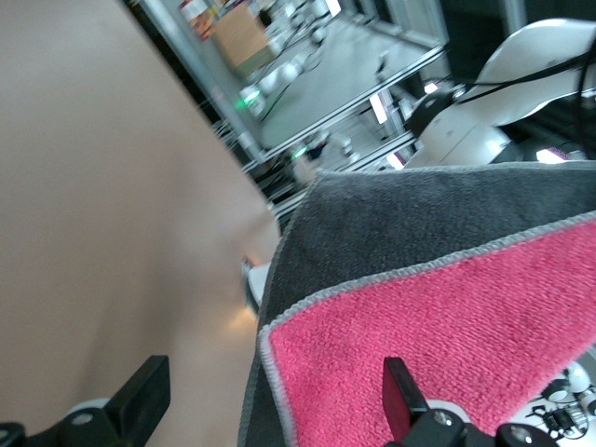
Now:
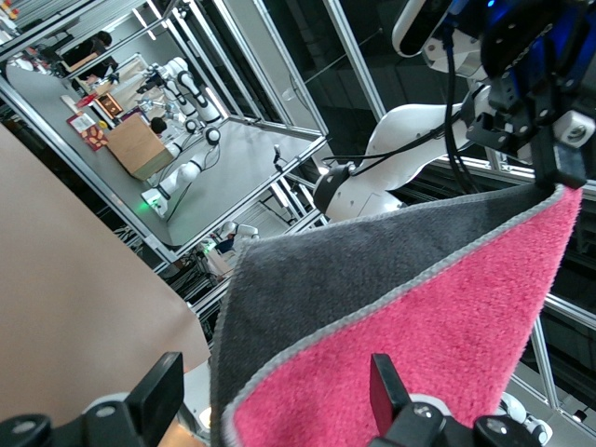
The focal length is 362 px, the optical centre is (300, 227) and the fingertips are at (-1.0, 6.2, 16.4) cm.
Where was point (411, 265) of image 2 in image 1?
[482, 229]
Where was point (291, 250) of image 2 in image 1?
[359, 189]
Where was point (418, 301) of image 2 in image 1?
[479, 270]
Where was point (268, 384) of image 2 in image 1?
[306, 315]
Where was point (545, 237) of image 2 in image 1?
out of view
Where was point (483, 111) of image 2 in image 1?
out of view
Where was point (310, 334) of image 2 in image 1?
[356, 279]
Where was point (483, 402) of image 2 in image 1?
[522, 386]
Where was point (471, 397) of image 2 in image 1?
[510, 377]
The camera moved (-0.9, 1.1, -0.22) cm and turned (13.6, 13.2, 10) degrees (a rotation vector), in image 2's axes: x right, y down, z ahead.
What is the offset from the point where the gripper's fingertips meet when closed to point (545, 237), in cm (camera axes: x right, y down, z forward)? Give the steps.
In image 1: out of view, so can't triangulate
Depth ≈ 20.6 cm
Right of the camera ≈ 14.1 cm
Down from the camera ≈ 0.5 cm
From the fingertips = (right, down, depth) - fingertips = (14.1, 0.5, 20.6) - (-1.0, 6.2, 16.4) = (15.1, -5.7, 4.2) cm
Between the fingers? no
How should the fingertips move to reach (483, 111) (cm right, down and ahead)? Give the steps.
In image 1: out of view, so can't triangulate
Depth ≈ 29.8 cm
Right of the camera ≈ 15.2 cm
Down from the camera ≈ -9.7 cm
From the fingertips = (right, down, depth) - fingertips = (15.2, -9.7, 29.8) - (-1.0, 6.2, 16.4) = (16.2, -15.9, 13.4) cm
Between the fingers? no
